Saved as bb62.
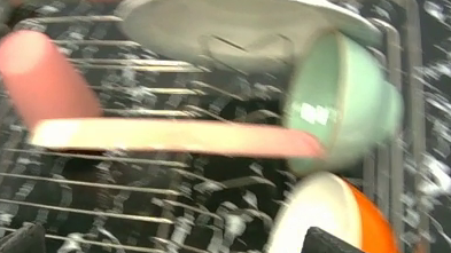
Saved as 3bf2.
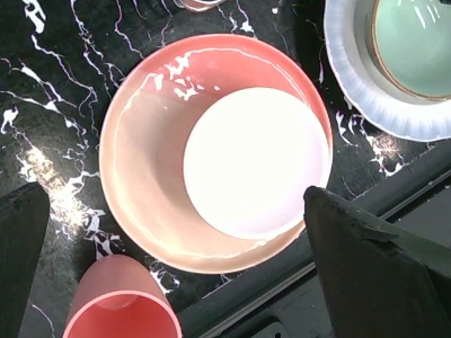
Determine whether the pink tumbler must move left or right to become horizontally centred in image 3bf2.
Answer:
right
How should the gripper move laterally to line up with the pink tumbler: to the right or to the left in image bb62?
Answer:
left
